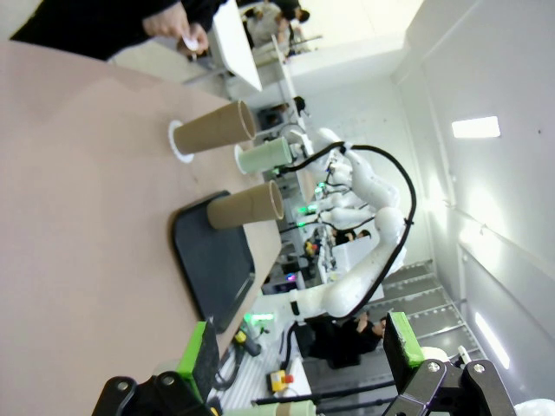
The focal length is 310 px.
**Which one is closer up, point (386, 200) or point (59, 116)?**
point (59, 116)

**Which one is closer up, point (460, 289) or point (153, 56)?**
point (153, 56)

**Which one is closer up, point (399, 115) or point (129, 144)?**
point (129, 144)

